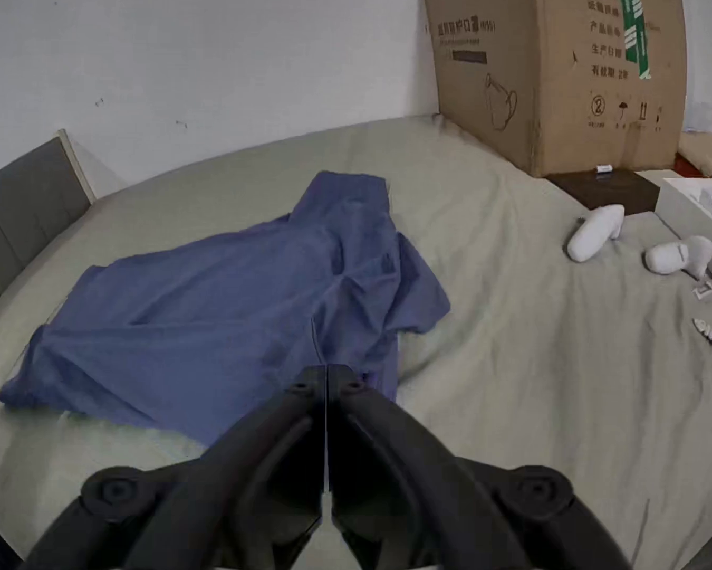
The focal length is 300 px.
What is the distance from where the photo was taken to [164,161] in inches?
36.61

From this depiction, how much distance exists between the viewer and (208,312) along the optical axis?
320 millimetres

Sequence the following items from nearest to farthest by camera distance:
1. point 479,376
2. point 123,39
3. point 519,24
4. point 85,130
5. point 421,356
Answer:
point 479,376, point 421,356, point 519,24, point 123,39, point 85,130

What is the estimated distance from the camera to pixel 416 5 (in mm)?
663

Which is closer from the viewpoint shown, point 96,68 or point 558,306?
point 558,306

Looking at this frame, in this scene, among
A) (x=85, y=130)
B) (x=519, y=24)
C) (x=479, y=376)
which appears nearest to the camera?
(x=479, y=376)

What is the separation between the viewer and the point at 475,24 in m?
0.46

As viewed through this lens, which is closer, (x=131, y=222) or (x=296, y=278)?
(x=296, y=278)

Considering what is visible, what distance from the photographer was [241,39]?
68.7cm

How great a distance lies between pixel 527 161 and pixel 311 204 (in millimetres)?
422

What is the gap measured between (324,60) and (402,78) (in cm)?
26.8

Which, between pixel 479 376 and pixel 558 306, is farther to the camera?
pixel 558 306

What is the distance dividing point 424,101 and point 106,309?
3.521ft

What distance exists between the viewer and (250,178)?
2.166ft

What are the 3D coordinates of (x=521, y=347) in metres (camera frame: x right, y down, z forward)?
(0.151, 0.059, 0.247)

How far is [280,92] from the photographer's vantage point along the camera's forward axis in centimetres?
83.0

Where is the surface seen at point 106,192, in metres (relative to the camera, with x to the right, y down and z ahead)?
(-1.102, -0.380, 0.966)

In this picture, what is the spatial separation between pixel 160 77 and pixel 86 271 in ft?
2.51

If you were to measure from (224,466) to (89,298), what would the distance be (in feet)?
1.72

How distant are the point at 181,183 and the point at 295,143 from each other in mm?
380

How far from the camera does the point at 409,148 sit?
2.147ft

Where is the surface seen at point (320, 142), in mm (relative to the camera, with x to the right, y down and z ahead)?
(-100, -417, 809)

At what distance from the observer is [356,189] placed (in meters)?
0.48
